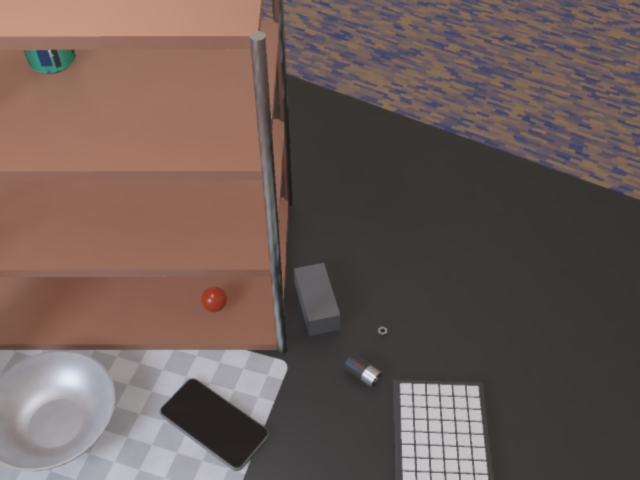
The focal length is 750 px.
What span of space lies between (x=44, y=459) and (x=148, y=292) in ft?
0.97

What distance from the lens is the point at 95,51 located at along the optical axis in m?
1.01

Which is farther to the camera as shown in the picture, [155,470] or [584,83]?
[584,83]

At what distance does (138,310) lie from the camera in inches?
45.84

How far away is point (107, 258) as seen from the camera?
1.00 metres

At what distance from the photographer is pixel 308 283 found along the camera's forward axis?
1.17 m

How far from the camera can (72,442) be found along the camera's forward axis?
1030 mm

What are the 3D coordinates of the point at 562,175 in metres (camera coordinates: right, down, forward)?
(0.447, -0.119, 1.382)

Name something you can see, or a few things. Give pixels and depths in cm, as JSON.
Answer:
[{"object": "block", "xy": [317, 299], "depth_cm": 114.9}, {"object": "battery", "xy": [363, 370], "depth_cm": 108.1}]

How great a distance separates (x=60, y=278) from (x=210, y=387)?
0.32 meters

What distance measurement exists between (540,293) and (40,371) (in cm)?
77.3

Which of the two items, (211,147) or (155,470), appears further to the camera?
(155,470)

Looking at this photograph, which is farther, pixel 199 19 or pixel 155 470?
pixel 155 470

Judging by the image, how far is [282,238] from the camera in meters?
1.26

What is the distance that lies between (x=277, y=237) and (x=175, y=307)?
31.1 cm

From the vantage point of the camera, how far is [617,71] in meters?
2.67

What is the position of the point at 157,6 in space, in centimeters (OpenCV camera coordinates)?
(-16.4, -23.5, 75.6)

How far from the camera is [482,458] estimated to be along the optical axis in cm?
100.0
